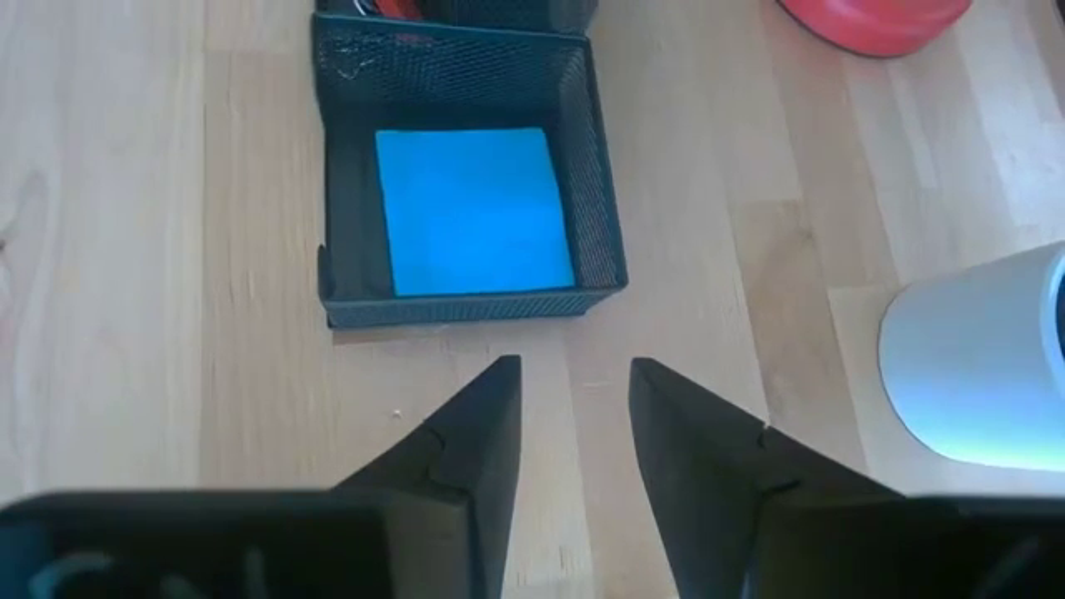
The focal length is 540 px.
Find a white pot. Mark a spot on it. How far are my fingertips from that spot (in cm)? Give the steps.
Where the fingertips would meet: pixel (583, 393), depth ≈ 10.9 cm
White pot: pixel (984, 375), depth ≈ 22.4 cm
Ahead = object depth − fingertip depth = 22.4 − 10.9 = 11.5 cm
Right of the fingertips ≈ 17.9 cm
Down from the fingertips ≈ 1.3 cm
Straight-line distance = √(ahead² + right² + down²) = √(11.5² + 17.9² + 1.3²) = 21.3 cm
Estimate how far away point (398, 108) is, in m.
0.231
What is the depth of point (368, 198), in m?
0.227
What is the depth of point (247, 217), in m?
0.219
